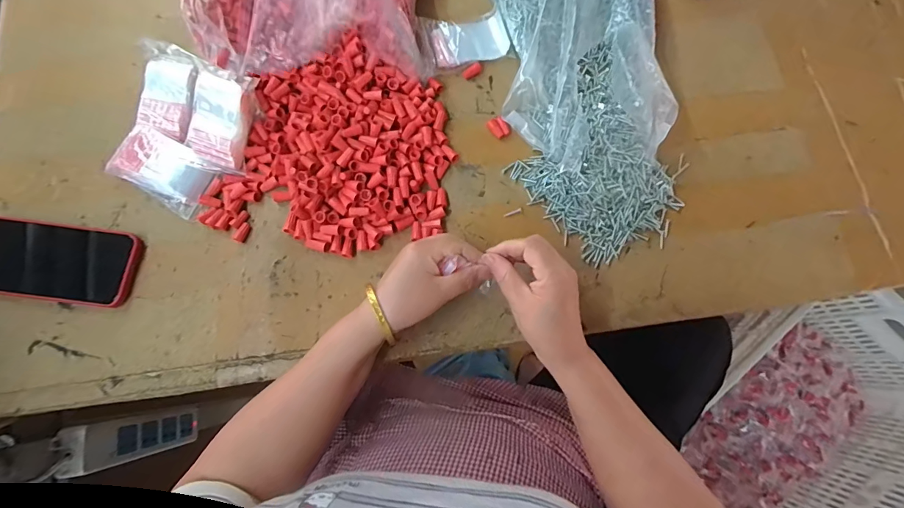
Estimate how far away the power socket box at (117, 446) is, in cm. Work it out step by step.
Endpoints: (60, 446), (197, 421)
Actual size ≈ 19.8 cm
Size in pixels = √((197 - 60)² + (446 - 421)²) = 139 px
Focal length ≈ 430 px
Depth = focal length × actual size / size in pixels = 430 × 19.8 / 139 = 61.3 cm
